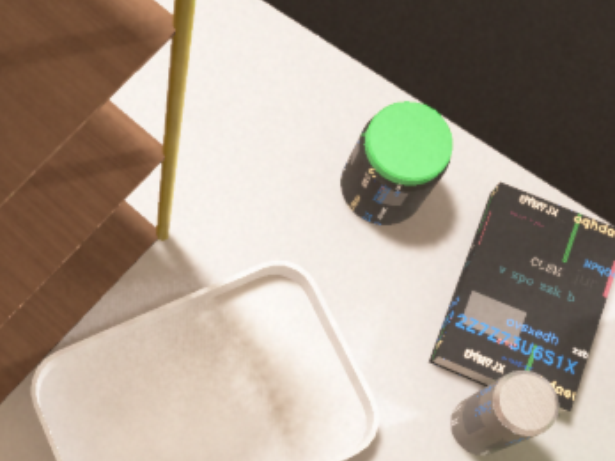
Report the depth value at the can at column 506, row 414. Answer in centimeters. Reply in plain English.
The depth is 93.8 cm.
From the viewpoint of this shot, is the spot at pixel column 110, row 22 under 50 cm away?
nope
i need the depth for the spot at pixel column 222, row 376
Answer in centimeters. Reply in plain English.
That's 104.3 cm.
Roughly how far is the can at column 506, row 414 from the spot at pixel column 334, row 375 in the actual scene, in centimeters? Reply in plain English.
Straight line: 18.1 cm.
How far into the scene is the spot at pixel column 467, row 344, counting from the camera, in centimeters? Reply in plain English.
It's about 105.9 cm away.
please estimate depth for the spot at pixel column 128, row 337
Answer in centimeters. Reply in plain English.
The camera is 104.1 cm from the spot at pixel column 128, row 337.
